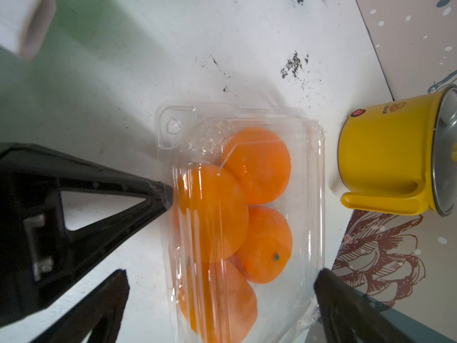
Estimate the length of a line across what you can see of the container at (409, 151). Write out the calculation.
Real size ≈ 14.8 cm
Edge pixels: (400, 100), (428, 207)
Size in pixels = √((428 - 400)² + (207 - 100)²) = 111 px
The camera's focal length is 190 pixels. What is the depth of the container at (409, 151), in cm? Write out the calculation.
Depth = focal length · real size / size in pixels = 190 · 14.8 / 111 = 25.3 cm
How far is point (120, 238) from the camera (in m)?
0.113
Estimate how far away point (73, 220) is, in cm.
15.3
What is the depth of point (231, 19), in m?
0.218
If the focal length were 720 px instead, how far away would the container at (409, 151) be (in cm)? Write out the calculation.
Depth = focal length · real size / size in pixels = 720 · 14.8 / 111 = 96.0 cm
